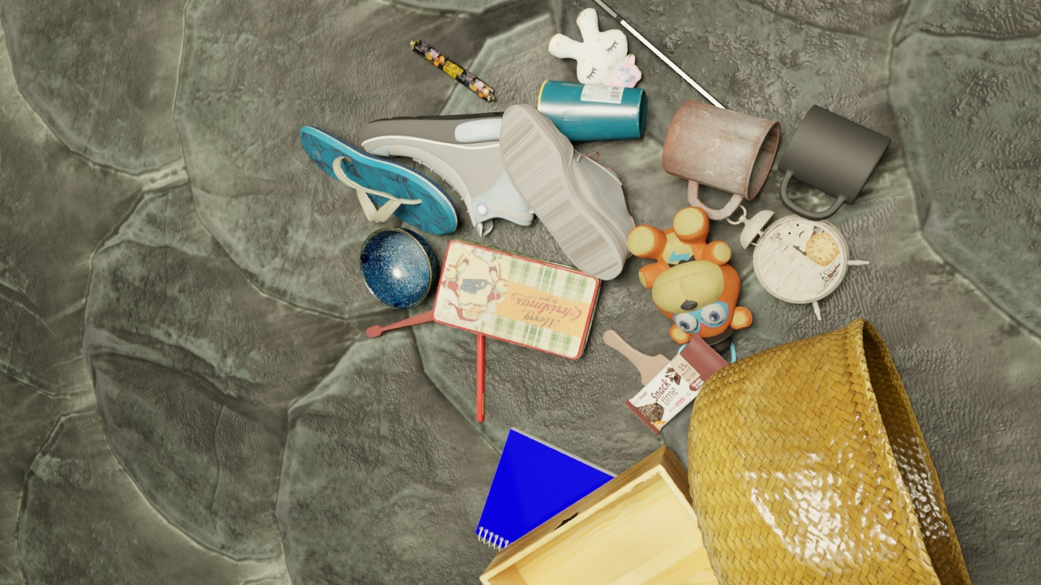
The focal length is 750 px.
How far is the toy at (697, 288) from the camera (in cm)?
86.9
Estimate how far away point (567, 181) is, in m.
0.861
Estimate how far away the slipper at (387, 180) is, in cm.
101.8
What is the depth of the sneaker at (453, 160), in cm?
99.0
